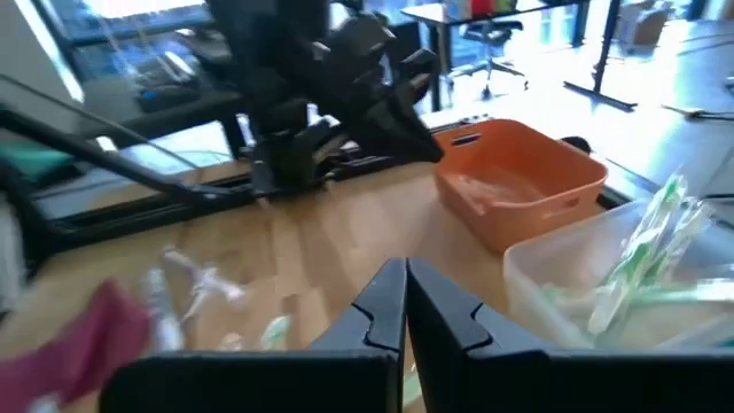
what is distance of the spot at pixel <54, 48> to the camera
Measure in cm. about 275.0 cm
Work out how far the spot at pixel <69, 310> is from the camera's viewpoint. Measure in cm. about 42.9 cm
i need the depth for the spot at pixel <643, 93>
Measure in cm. about 277.8 cm
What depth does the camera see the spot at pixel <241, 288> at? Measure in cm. about 42.4 cm
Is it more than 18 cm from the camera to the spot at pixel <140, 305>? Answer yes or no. yes
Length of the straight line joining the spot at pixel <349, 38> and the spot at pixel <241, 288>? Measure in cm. about 29.2 cm
